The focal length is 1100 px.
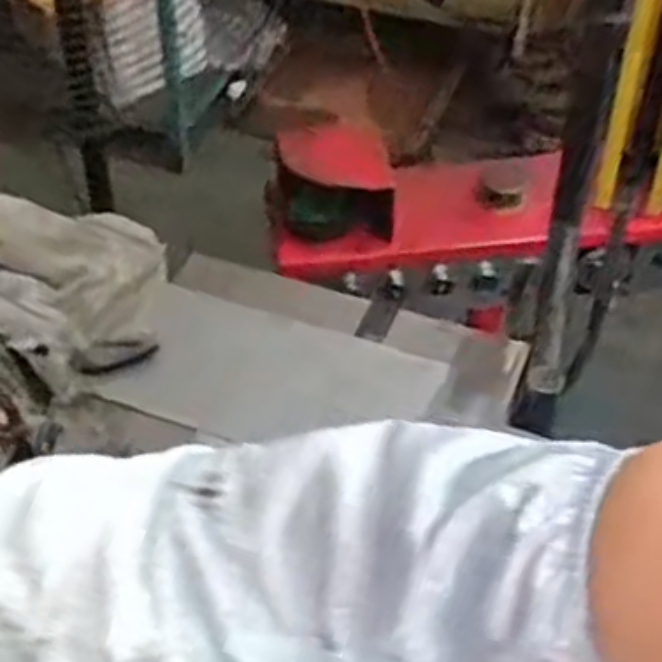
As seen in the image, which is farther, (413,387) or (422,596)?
(413,387)

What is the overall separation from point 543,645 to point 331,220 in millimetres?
1046

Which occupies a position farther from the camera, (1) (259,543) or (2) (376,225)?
(2) (376,225)

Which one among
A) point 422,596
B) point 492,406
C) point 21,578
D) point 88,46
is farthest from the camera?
point 88,46

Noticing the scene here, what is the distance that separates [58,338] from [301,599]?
0.49m

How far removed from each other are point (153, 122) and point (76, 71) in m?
0.21

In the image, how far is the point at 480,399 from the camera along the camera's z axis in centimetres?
80.8

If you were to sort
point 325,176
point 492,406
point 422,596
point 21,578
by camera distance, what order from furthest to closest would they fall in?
point 325,176 > point 492,406 > point 21,578 > point 422,596

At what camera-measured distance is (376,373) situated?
2.704 feet

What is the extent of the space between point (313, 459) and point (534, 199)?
3.436ft

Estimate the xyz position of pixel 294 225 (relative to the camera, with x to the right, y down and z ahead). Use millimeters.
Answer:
(-43, -122, 1309)

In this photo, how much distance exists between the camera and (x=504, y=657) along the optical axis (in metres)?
0.28

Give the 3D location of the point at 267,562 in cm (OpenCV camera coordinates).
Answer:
(-1.9, 6.9, 32.4)

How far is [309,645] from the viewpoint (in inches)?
12.68

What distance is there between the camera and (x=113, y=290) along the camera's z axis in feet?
2.83

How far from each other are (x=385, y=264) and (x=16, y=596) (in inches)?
40.56

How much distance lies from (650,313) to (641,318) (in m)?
0.02

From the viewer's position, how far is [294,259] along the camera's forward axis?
1.33 meters

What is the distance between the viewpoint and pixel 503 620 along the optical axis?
0.28m

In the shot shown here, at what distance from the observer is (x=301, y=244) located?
4.341ft

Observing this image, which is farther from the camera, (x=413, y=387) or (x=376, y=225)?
(x=376, y=225)

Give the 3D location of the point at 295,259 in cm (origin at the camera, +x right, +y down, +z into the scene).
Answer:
(-4.2, -8.5, 133.5)

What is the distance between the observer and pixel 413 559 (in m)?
0.30
